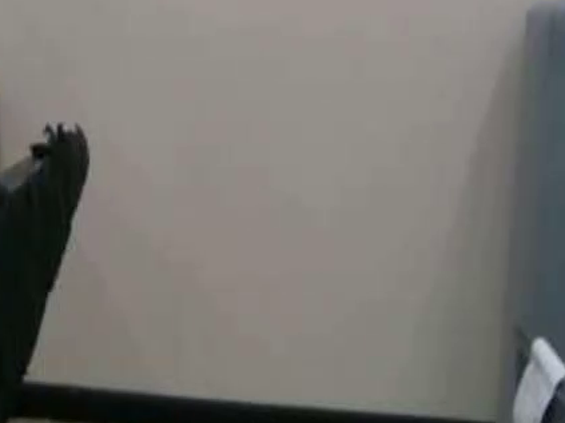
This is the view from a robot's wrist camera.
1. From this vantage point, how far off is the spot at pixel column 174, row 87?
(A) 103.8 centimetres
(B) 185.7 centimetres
A
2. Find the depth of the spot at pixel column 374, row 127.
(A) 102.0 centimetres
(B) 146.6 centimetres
A
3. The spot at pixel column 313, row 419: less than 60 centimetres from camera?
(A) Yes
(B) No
B
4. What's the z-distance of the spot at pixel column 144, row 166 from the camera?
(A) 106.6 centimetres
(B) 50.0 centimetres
A
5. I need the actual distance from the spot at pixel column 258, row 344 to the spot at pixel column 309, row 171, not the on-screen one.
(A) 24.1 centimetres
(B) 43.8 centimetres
A
